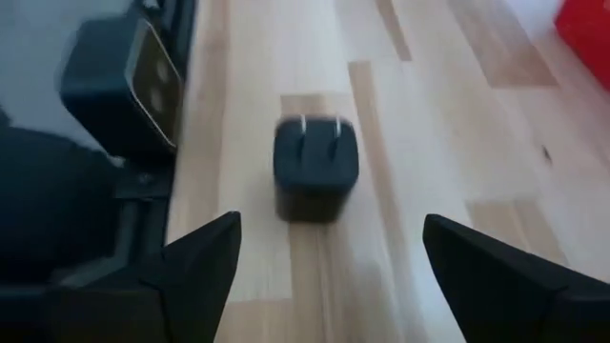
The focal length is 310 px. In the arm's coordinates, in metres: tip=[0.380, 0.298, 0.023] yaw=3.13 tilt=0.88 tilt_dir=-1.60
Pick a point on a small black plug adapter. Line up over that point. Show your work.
Small black plug adapter: at (315, 166)
Spot straight below the gripper: (329, 252)
Gap right in the picture ≈ -0.008 m
Gap up in the picture ≈ 0.021 m
Picture right, in the arm's axes = (cos(yaw), sin(yaw)) = (cos(3.13), sin(3.13)) = (-1.000, 0.012)
Picture up, in the arm's axes = (-sin(yaw), cos(yaw)) = (-0.012, -1.000)
Move = gap right × picture right + gap up × picture up = -0.008 × (-1.000, 0.012) + 0.021 × (-0.012, -1.000) = (0.008, -0.021) m
Goal = tip + move = (0.380, 0.298) + (0.008, -0.021) = (0.388, 0.277) m
Length of the move = √(0.008² + (-0.021)²) = 0.022 m
Lined up already (within 0.02 m)? 0.022 ≥ 0.02, so no
